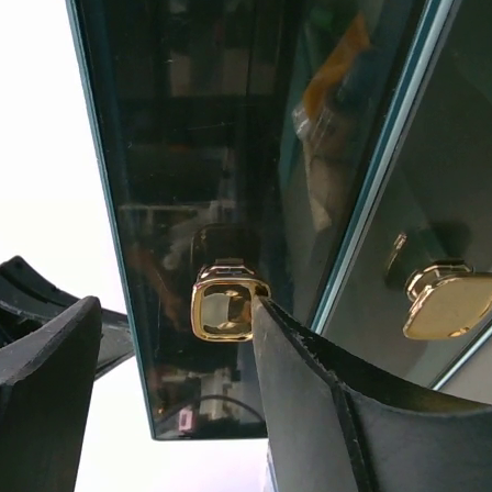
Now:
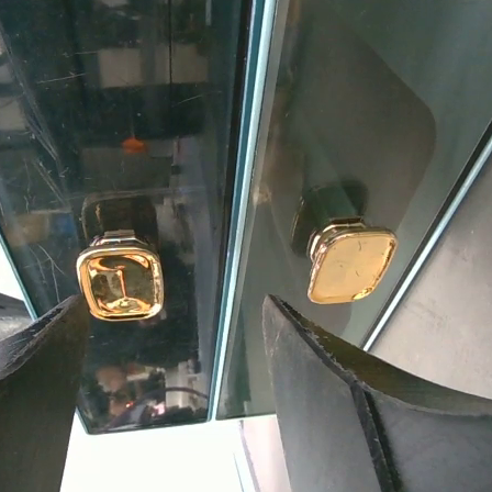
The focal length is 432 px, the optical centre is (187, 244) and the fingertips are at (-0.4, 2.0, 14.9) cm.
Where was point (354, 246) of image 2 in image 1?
[460, 289]
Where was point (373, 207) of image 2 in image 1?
[474, 250]
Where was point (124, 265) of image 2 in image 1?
[232, 293]
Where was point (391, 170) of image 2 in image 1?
out of view
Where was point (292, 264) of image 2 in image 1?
[385, 297]
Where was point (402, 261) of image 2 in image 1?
out of view
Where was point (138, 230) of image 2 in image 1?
[245, 257]
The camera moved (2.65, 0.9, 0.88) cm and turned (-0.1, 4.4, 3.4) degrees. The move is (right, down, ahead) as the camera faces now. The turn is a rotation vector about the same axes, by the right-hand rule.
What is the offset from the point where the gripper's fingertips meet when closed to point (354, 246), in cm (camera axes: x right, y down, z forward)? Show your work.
Match in image 1: (460, 289)
Lens distortion: small
Without the rotation = (460, 289) rotated by (0.1, -4.4, -3.4) degrees = (418, 272)
Parallax in x = 418 - 354 = 64 px
Pixels from centre = 418 - 187 = 231 px
Depth = (focal length * move right - pixels from centre * move ahead) / parallax = (432 * 2.65 - 231 * 0.88) / 64 = (1144.8 - 203.28) / 64 = 941.52 / 64 = 14.7 cm
Right of the camera = (x - centre x) * depth / focal length = (354 - 187) * 14.7 / 432 = 5.7 cm
Down from the camera = (y - centre y) * depth / focal length = (246 - 244) * 14.7 / 432 = 0.1 cm
Offset = (right, down, depth) - fingertips = (5.7, 0.1, 14.7) - (-0.4, 2.0, 14.9) = (6.1, -1.9, -0.2) cm
Is that point where the fingertips would close? no
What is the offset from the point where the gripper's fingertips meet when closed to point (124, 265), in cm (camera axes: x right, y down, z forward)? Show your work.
Match in image 1: (232, 293)
Lens distortion: small
Without the rotation = (232, 293) rotated by (0.1, -4.4, -3.4) degrees = (201, 290)
Parallax in x = 201 - 124 = 77 px
Pixels from centre = 201 - 187 = 14 px
Depth = (focal length * move right - pixels from centre * move ahead) / parallax = (432 * 2.65 - 14 * 0.88) / 77 = (1144.8 - 12.32) / 77 = 1132.48 / 77 = 14.7 cm
Right of the camera = (x - centre x) * depth / focal length = (124 - 187) * 14.7 / 432 = -2.1 cm
Down from the camera = (y - centre y) * depth / focal length = (265 - 244) * 14.7 / 432 = 0.7 cm
Offset = (right, down, depth) - fingertips = (-2.1, 0.7, 14.7) - (-0.4, 2.0, 14.9) = (-1.7, -1.3, -0.2) cm
Is that point where the fingertips would close? maybe
